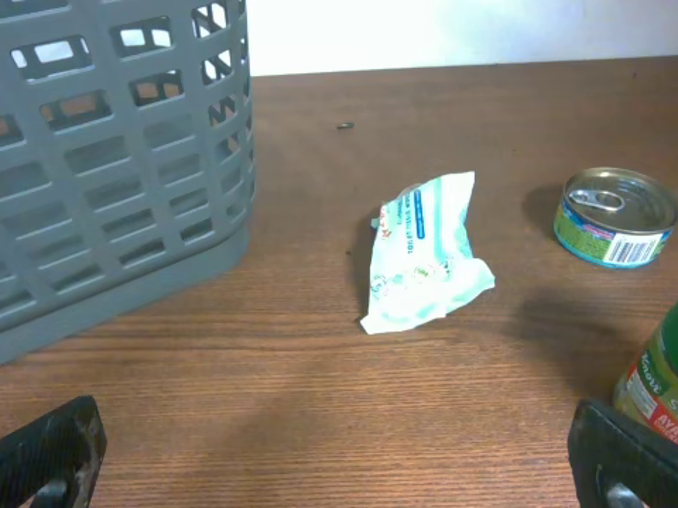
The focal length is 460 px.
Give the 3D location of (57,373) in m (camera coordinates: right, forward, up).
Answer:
(-0.167, 0.270, -0.071)

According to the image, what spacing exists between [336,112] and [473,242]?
23.8 cm

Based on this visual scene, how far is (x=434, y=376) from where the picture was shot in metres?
0.26

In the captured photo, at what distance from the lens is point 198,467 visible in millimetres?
227

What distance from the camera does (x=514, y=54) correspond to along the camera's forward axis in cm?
57.7

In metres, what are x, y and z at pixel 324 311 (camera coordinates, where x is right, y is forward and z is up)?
(-0.010, 0.298, -0.037)

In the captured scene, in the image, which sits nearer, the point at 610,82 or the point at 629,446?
the point at 629,446

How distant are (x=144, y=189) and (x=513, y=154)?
0.33m

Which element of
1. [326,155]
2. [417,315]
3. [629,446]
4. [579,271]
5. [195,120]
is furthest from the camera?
[326,155]

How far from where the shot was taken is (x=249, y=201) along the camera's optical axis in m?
0.32

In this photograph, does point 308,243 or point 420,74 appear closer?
point 308,243

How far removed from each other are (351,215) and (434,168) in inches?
3.93

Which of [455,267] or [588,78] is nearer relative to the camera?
[455,267]

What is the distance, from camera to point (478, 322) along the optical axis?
11.29 inches

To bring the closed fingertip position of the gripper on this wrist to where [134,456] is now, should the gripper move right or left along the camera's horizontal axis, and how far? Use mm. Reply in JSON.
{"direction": "left", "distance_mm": 104}

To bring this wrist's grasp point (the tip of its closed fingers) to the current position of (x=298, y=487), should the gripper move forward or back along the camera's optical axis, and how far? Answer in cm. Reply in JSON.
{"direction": "forward", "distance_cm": 12.4}

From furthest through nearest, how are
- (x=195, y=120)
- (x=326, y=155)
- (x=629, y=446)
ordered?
(x=326, y=155), (x=195, y=120), (x=629, y=446)

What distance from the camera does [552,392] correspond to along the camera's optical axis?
25.0cm

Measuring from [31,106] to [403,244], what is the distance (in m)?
0.20

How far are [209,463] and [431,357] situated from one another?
5.24 inches

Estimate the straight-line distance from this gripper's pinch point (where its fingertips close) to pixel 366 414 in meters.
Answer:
0.16

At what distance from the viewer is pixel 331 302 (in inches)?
11.90

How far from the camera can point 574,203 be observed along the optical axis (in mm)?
318

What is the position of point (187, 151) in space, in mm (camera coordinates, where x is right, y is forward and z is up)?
(-84, 253, 57)

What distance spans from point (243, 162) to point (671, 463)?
0.26 m

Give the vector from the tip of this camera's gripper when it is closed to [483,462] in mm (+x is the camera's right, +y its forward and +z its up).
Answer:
(71, 130, -68)

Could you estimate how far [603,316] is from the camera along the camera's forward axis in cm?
28.6
